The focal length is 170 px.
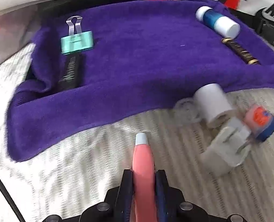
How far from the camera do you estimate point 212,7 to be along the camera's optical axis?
0.855 ft

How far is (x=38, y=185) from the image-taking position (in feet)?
0.389

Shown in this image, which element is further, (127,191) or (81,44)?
(81,44)

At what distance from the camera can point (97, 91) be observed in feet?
0.423

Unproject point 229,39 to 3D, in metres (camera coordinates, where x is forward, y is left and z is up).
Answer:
(0.218, -0.144, 0.119)

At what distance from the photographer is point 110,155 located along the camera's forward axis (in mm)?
133

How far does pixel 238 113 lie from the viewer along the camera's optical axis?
15.3 centimetres

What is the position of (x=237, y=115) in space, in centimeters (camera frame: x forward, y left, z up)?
(15.1, -10.5, -0.2)

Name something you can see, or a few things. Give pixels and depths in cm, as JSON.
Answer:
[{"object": "mint binder clip", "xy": [77, 41], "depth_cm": 20.9}, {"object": "purple towel", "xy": [146, 59], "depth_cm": 19.6}, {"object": "black comb", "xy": [69, 72], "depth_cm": 17.3}, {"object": "dark brown tube", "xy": [240, 51], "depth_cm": 20.0}]

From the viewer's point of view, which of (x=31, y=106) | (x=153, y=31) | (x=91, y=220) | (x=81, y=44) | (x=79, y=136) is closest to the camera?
(x=91, y=220)

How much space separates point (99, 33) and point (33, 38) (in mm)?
114

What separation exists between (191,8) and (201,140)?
26.4cm

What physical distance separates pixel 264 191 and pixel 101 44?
0.263m

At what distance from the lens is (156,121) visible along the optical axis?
0.150m

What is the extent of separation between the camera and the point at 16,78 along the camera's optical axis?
209 millimetres

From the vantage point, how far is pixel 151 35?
22.9 centimetres

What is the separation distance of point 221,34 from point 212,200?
25.3 cm
